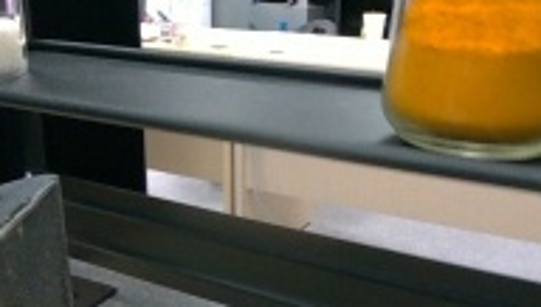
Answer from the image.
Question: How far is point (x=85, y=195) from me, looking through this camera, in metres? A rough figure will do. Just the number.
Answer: 0.39

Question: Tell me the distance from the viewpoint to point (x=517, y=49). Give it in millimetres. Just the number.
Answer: 169

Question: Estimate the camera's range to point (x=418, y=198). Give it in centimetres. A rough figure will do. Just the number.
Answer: 163

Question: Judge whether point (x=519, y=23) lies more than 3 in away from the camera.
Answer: Yes.

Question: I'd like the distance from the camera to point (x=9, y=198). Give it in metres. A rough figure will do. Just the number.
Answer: 0.09

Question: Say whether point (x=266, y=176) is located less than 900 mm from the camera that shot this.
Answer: No.

